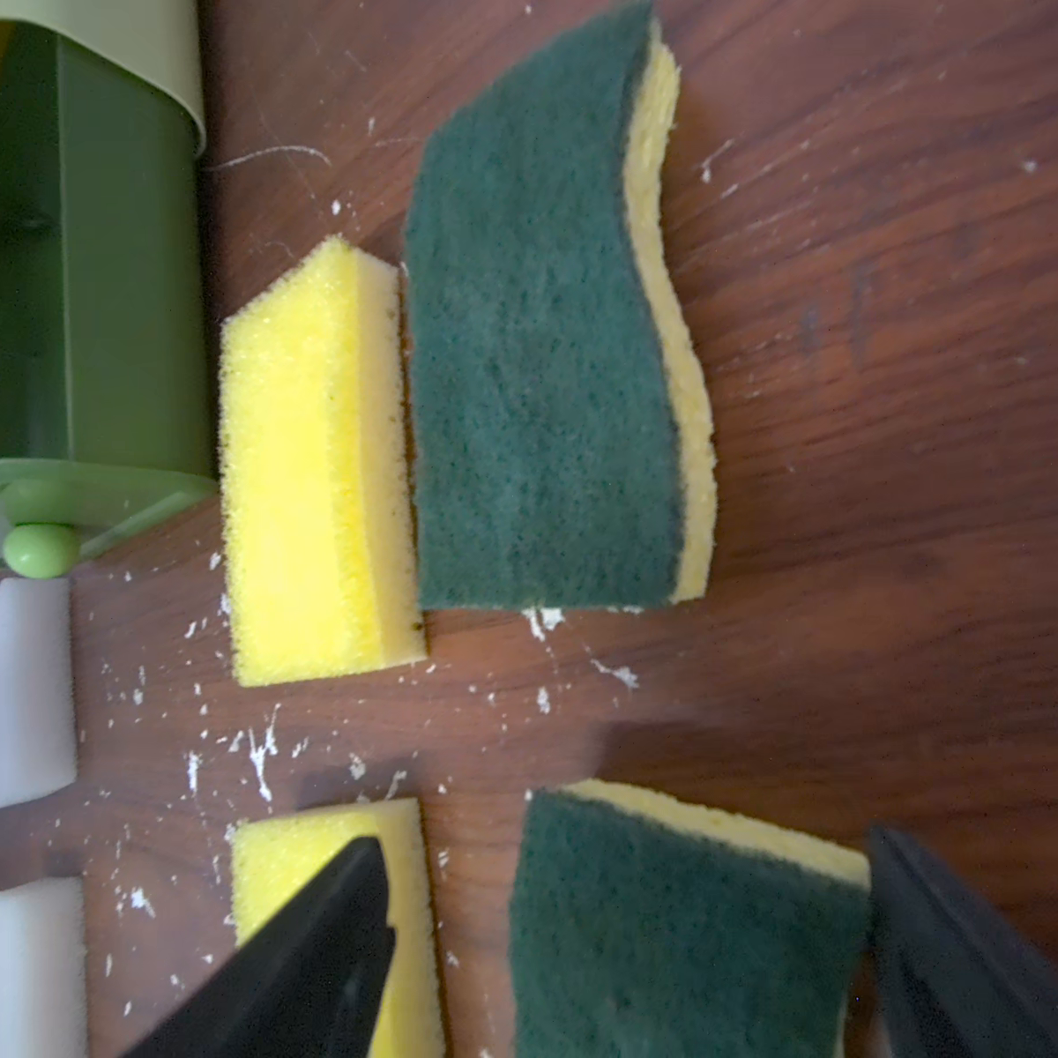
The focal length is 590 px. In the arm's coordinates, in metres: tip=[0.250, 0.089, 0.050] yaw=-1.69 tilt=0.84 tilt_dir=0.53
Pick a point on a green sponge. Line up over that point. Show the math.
Green sponge: pixel (688, 935)
Going straight down, the gripper lands at: (643, 848)
Offset right in the picture ~ 0.008 m
Offset up in the picture ~ -0.011 m
Picture right, in the arm's axes = (cos(yaw), sin(yaw)) = (cos(-1.69), sin(-1.69)) = (-0.119, -0.993)
Picture up, in the arm's axes = (-sin(yaw), cos(yaw)) = (0.993, -0.119)
Move = offset right * picture right + offset up * picture up = 0.008 * (-0.119, -0.993) + (-0.011) * (0.993, -0.119) = (-0.012, -0.007) m
New position = tip + move = (0.250, 0.089) + (-0.012, -0.007) = (0.238, 0.082) m
Distance to move = sqrt((-0.012)**2 + (-0.007)**2) = 0.014 m
Lined up before moving (within 0.02 m)? 0.014 < 0.02, so yes
